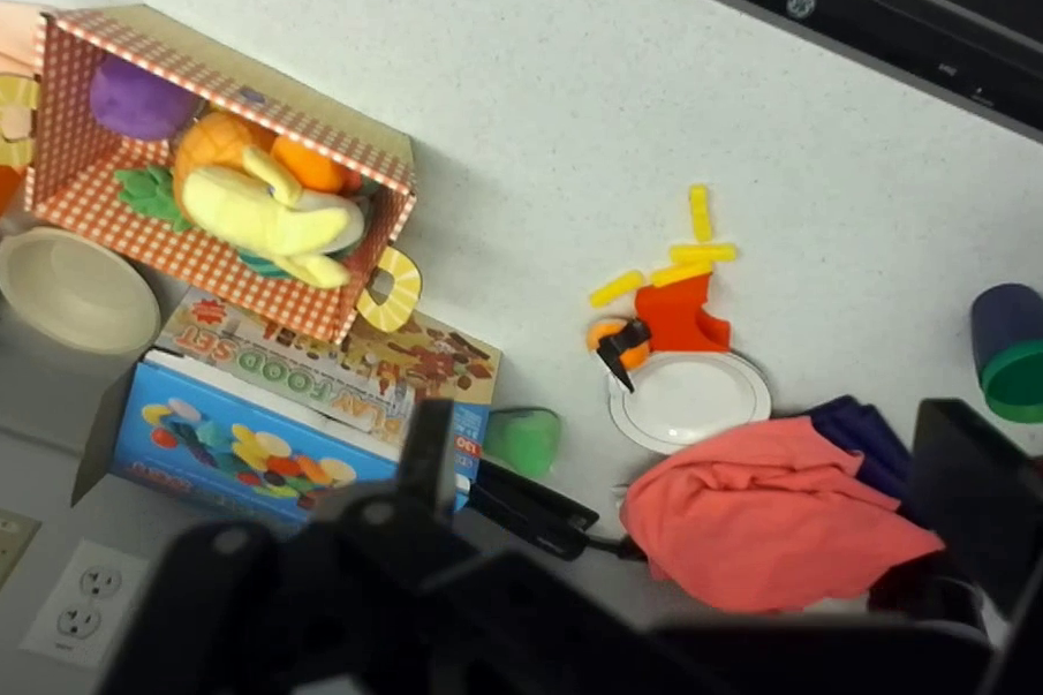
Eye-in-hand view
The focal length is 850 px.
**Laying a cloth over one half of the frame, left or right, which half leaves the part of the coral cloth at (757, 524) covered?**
right

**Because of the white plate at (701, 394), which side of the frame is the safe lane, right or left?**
left

